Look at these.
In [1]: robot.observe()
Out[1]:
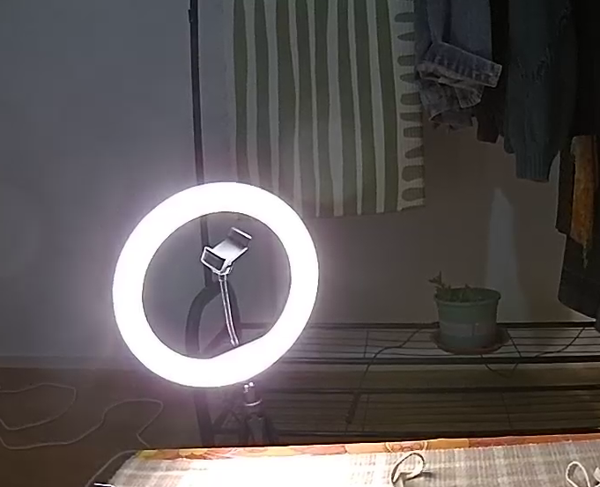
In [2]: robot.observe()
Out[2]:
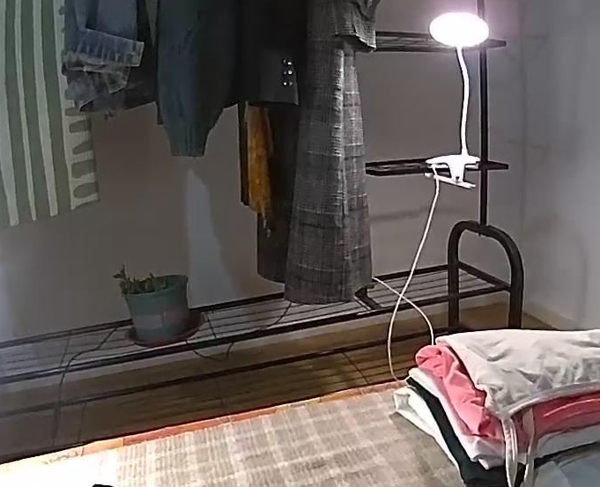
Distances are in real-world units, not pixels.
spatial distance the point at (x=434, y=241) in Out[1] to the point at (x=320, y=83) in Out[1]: 0.65 m
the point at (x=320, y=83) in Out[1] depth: 1.16 m
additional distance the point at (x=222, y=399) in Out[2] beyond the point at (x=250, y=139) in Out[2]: 0.22 m
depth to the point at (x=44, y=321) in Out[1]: 1.99 m
